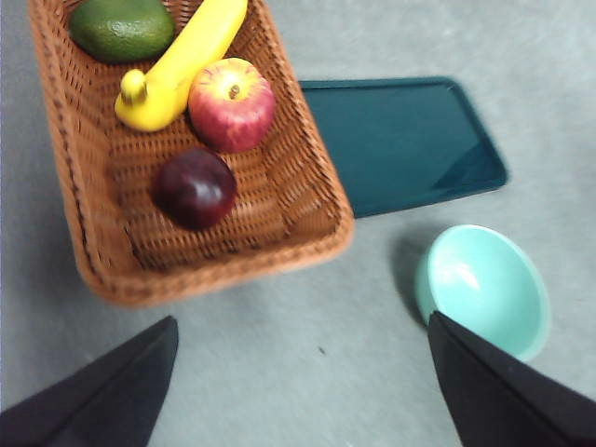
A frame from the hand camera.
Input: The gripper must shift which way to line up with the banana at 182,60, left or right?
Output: Left, judging by the image.
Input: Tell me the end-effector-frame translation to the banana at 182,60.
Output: Measured from the fingertips in the tool frame, the banana at 182,60 lies 10.2 centimetres to the left, 7.4 centimetres up and 26.7 centimetres forward.
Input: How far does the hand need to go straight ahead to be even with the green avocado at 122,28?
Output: About 27.2 centimetres, forward only.
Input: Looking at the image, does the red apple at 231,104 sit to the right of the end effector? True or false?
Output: False
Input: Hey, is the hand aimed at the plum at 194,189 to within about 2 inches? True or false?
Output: False
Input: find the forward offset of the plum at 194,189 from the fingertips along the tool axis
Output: 18.0 centimetres ahead.
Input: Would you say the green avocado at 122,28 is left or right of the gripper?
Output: Left.
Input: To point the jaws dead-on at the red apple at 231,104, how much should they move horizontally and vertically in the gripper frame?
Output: Move 5.8 centimetres to the left and 4.3 centimetres up.
